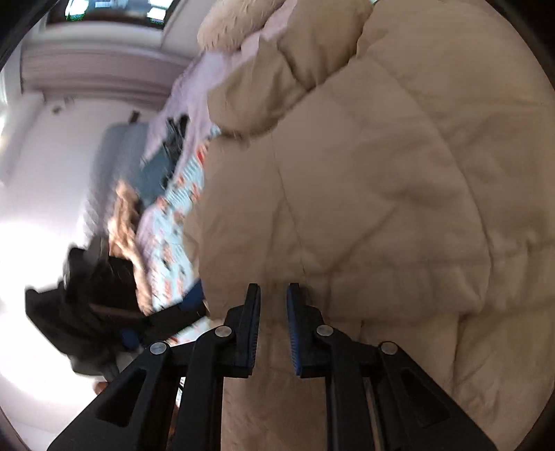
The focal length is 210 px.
Is the spot at x=287, y=96 more remote from the camera than the spot at x=127, y=389? True or false?
True

Is the spot at x=122, y=197 more remote from the camera than the spot at x=319, y=257? True or false?
True

Is the spot at x=259, y=133 more remote from the camera than the spot at x=307, y=153? True or false?
True

For this image, determine the depth of the spot at x=244, y=74. I need it in centimetres. Digits only.
15.1

How far does the spot at x=287, y=96 sit from the spot at x=244, y=74? I need it in centimetres. Digits only.
5.9

